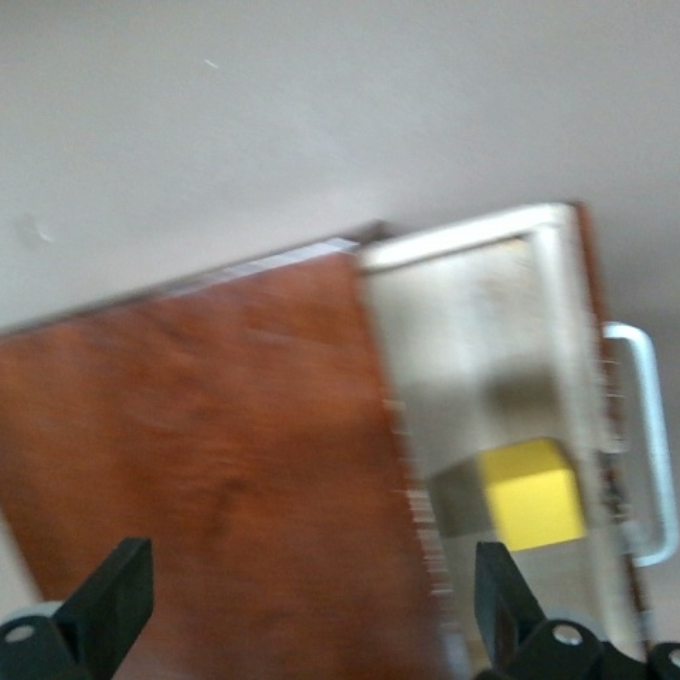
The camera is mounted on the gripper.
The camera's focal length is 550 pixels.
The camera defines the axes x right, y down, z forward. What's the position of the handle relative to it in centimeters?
(18.1, 0.0, 34.1)
